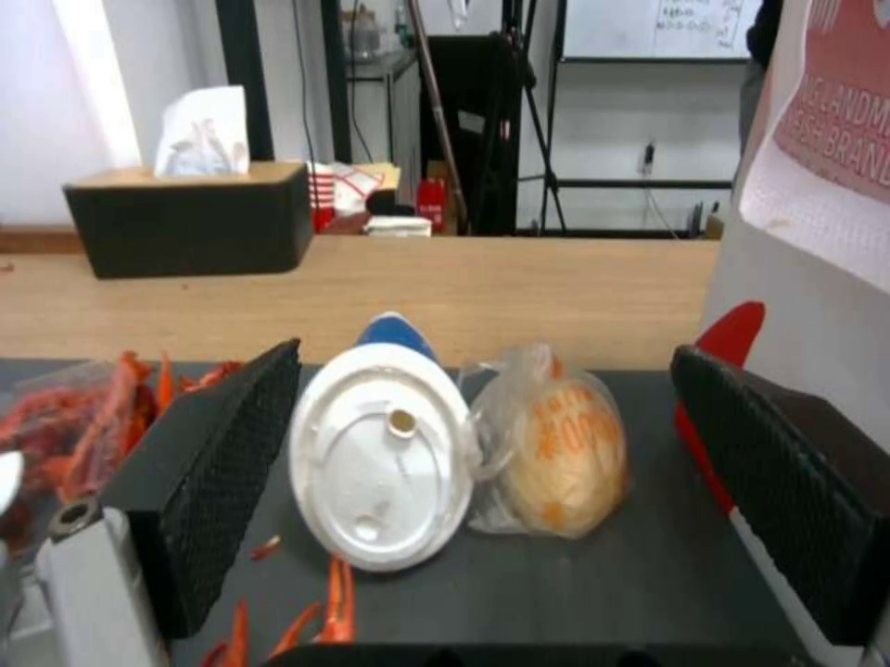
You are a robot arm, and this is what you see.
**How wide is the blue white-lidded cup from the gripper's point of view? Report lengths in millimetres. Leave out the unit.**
87

